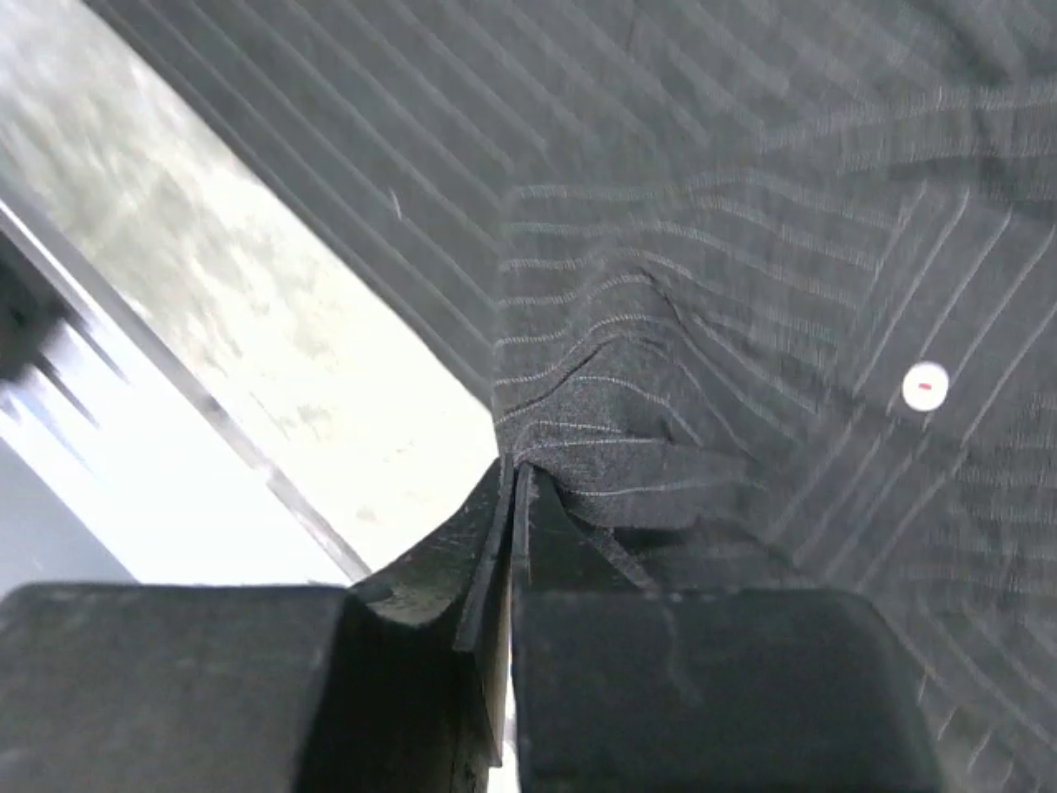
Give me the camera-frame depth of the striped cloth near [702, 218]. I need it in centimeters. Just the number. 20.7
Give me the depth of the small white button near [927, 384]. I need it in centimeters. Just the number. 19.7
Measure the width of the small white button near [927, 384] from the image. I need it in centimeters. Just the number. 1.3
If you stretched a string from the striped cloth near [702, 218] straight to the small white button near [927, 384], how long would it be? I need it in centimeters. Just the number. 8.6
